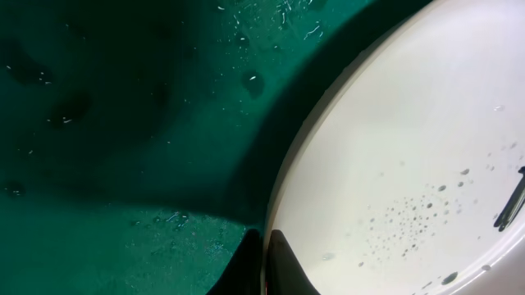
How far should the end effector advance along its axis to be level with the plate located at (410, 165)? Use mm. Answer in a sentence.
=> Along the gripper's pointing direction, the plate located at (410, 165) lies ahead of the fingertips by 36 millimetres.
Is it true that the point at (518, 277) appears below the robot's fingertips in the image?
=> Yes.
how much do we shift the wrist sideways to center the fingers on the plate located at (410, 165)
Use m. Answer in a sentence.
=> To line the gripper up with the plate located at (410, 165), it needs to move 0.068 metres to the right.
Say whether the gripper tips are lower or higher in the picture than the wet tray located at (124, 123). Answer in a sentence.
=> The gripper tips are lower in the picture.
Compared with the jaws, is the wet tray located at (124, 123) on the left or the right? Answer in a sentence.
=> Aligning the TCP with the wet tray located at (124, 123) requires a shift to the left.
